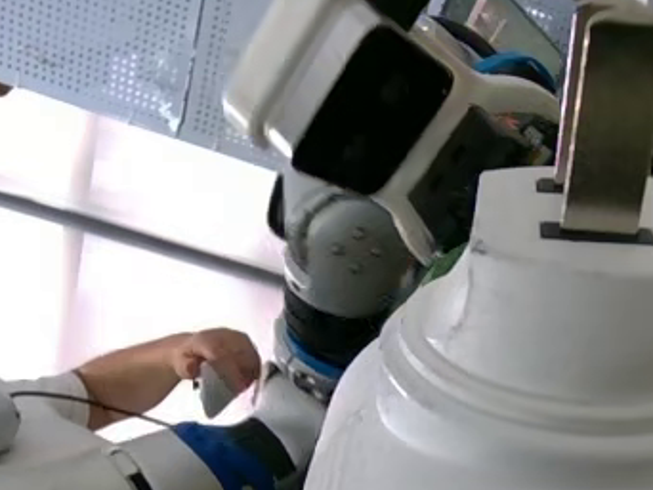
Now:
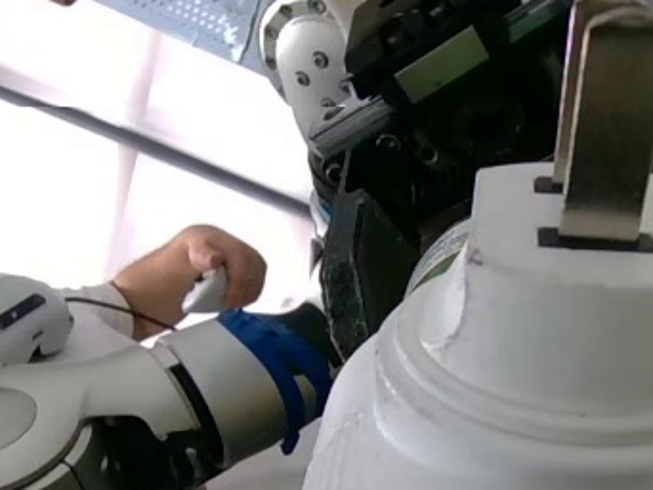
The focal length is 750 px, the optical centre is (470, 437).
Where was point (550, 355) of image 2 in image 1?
moved
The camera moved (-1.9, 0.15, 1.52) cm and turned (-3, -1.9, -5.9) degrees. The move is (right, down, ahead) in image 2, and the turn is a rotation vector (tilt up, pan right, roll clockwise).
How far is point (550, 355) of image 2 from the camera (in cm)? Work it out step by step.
In image 1: it moved, so can't triangulate
Depth by eye ≈ 6.1 cm
